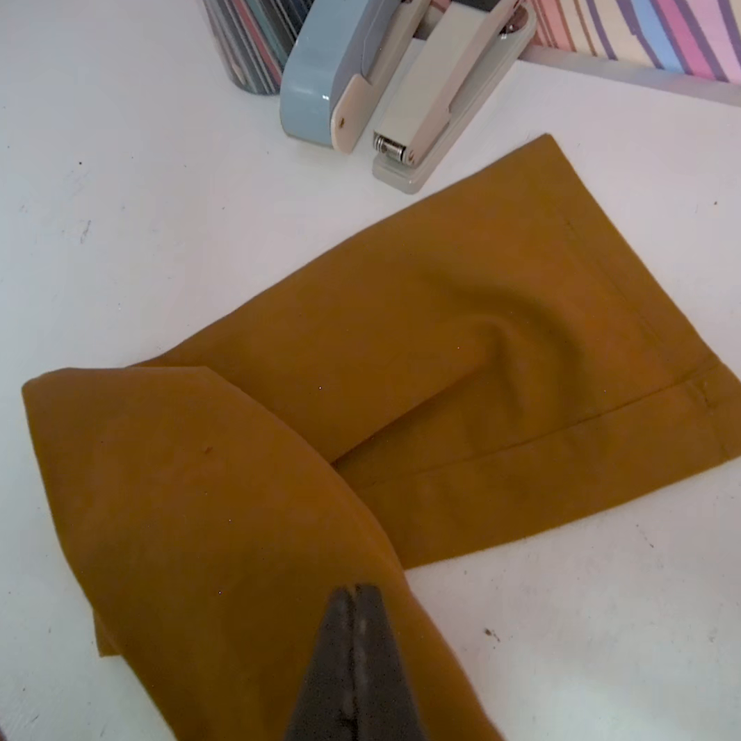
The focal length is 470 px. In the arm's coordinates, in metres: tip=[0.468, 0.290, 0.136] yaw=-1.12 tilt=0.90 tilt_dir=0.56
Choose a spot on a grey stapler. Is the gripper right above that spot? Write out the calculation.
Grey stapler: pixel (479, 37)
Going straight down, the gripper lands at: (365, 611)
Gap right in the picture ≈ 0.055 m
Gap up in the picture ≈ 0.267 m
Picture right, in the arm's axes = (cos(yaw), sin(yaw)) = (cos(-1.12), sin(-1.12)) = (0.436, -0.900)
Picture up, in the arm's axes = (-sin(yaw), cos(yaw)) = (0.900, 0.436)
Move = gap right * picture right + gap up * picture up = 0.055 * (0.436, -0.900) + 0.267 * (0.900, 0.436) = (0.264, 0.067) m
Target = tip + move = (0.468, 0.290) + (0.264, 0.067) = (0.732, 0.357) m
Length of the move = sqrt(0.264^2 + 0.067^2) = 0.272 m
Lined up (within 0.02 m)? 0.272 >= 0.02, so no
